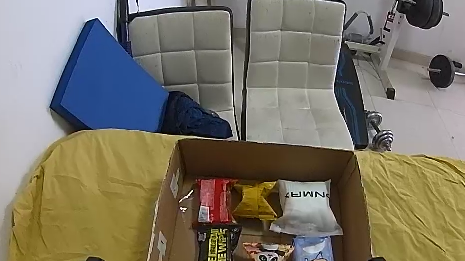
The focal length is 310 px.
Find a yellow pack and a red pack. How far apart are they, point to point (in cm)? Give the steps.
Yellow pack: pixel (256, 206), depth ≈ 53.1 cm
Red pack: pixel (215, 200), depth ≈ 54.9 cm
Gap in the image plane ≈ 7.3 cm
Depth gap = 54.9 − 53.1 = 1.8 cm
Straight-line distance = √(gap in the image plane² + depth gap²) = √(7.3² + 1.8²) = 7.5 cm
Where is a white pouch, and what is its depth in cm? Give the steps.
Location: (304, 213)
Opposite edges: (306, 235), (307, 181)
Size in pixels = √((307 − 306)² + (235 − 181)²) = 54 px
Actual size ≈ 9.7 cm
Distance = focal length × actual size / size in pixels = 310 × 9.7 / 54 = 55.7 cm
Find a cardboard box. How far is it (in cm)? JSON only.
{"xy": [359, 205], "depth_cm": 47.8}
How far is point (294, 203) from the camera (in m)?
0.518
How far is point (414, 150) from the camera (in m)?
1.639
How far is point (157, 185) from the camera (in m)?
0.602
